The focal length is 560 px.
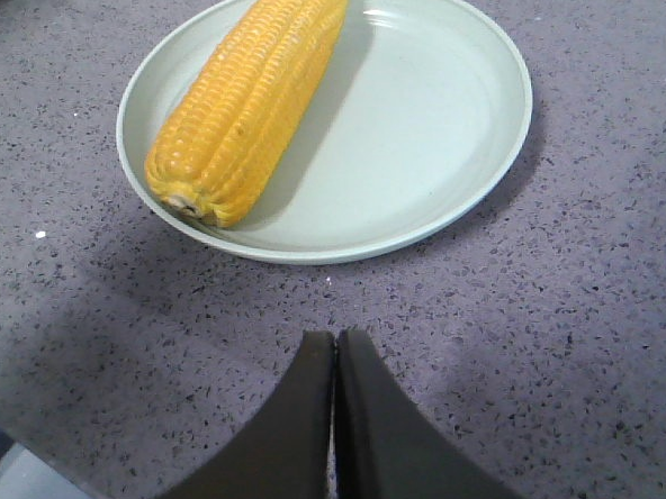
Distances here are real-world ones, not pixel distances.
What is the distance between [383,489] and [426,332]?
14.3 centimetres

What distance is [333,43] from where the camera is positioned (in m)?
0.272

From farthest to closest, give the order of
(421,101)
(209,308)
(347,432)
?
(421,101) → (209,308) → (347,432)

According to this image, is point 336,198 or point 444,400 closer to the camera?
point 444,400

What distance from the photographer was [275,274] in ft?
0.739

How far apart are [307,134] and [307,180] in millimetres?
30

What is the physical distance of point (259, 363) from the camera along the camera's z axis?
205 mm

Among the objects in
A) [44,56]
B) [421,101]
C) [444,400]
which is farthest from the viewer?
[44,56]

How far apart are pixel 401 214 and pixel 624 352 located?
9.4cm

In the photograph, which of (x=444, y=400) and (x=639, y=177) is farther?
(x=639, y=177)

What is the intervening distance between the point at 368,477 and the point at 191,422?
142 millimetres

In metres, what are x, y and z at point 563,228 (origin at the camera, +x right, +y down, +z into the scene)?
(0.093, -0.008, 0.224)

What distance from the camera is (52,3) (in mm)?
359

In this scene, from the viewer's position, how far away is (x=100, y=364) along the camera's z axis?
0.212m

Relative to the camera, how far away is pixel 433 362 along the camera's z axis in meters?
0.198

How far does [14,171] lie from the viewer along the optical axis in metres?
0.275

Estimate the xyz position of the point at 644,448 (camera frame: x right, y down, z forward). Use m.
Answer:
(0.097, 0.062, 0.176)

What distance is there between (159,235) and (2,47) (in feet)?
0.634

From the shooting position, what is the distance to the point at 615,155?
0.243 meters

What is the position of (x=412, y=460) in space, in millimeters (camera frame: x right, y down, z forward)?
(10, 27, 72)

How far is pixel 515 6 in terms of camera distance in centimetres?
31.1

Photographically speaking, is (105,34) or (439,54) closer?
(439,54)

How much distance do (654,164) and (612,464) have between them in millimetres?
131
